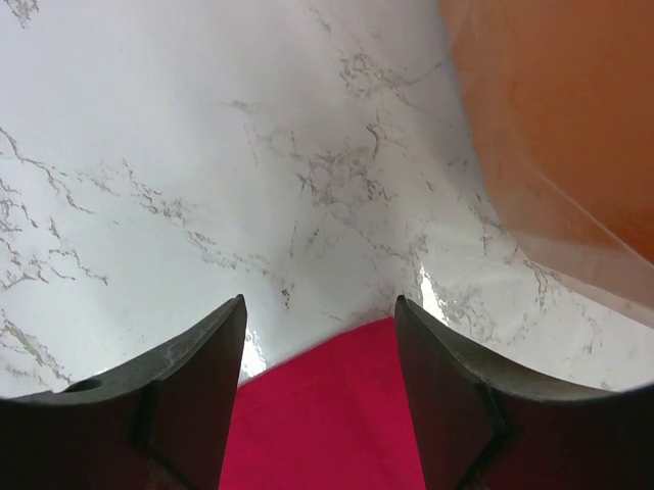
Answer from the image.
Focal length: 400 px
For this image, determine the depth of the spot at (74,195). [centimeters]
That's 18.3 centimeters.
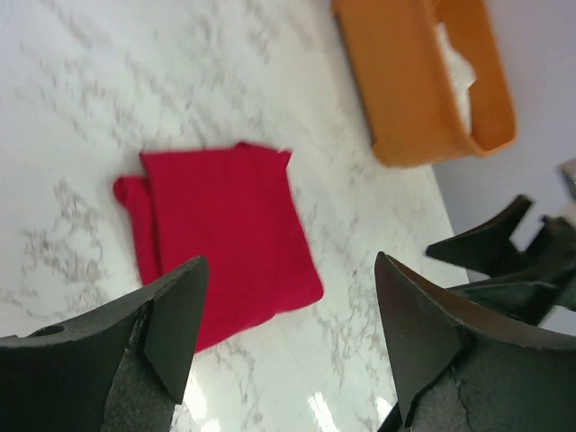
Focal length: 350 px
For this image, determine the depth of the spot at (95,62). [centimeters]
That's 34.2 centimeters.
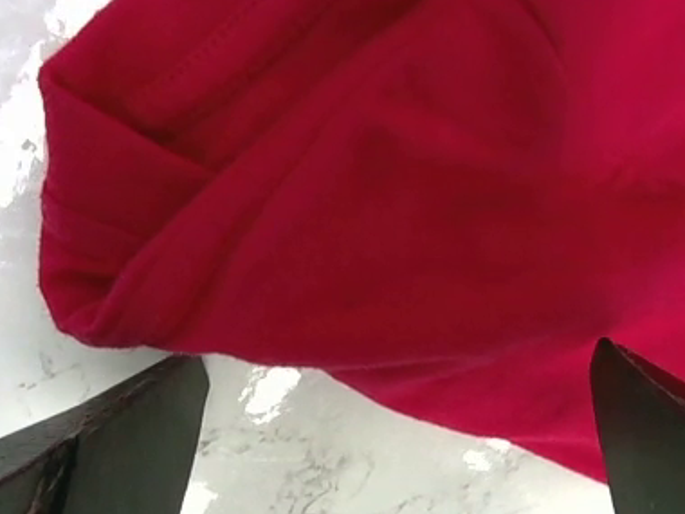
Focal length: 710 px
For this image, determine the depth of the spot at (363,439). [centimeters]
That's 16.8 centimeters.
